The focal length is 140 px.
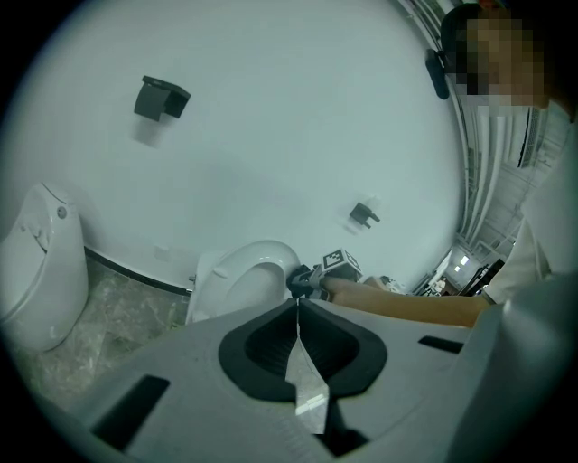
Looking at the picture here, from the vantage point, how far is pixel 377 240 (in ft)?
3.484

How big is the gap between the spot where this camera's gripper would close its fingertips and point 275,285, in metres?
0.395

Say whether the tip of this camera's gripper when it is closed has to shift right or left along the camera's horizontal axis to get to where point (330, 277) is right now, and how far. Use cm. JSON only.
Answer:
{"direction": "right", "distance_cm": 7.6}

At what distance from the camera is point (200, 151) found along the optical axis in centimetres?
43.2

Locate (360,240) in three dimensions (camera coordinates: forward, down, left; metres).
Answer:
(0.981, 0.067, -0.509)

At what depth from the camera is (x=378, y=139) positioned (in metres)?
0.608

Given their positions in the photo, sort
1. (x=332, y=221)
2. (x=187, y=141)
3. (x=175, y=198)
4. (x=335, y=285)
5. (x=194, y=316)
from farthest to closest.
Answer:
(x=332, y=221) → (x=175, y=198) → (x=187, y=141) → (x=194, y=316) → (x=335, y=285)

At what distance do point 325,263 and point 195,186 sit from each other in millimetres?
587

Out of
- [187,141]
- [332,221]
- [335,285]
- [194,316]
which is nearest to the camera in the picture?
[335,285]

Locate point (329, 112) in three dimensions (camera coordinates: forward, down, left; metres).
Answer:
(0.484, -0.527, -0.156)

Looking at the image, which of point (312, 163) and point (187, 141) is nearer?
point (187, 141)

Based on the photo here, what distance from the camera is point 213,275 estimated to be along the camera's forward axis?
1.109 ft

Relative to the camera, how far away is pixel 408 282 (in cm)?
224.8

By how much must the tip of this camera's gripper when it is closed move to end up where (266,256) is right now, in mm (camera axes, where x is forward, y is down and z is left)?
(284, 20, 87)

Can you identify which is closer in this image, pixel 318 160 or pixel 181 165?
pixel 181 165

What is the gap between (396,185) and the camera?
81.8 cm

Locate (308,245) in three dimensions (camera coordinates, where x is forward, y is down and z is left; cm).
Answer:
(85.2, 8.9, -9.1)

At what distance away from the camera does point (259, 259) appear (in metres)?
0.383

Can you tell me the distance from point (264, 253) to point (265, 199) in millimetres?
318

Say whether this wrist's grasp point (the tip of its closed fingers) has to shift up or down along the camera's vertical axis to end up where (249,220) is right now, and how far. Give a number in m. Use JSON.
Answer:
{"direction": "up", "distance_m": 0.108}

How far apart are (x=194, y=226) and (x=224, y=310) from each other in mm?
413

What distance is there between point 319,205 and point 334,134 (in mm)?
365

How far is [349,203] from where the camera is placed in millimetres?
779

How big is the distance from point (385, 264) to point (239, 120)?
1730 mm

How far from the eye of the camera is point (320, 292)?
30.0 cm

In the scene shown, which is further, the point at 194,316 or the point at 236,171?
the point at 236,171

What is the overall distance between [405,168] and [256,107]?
99.1cm
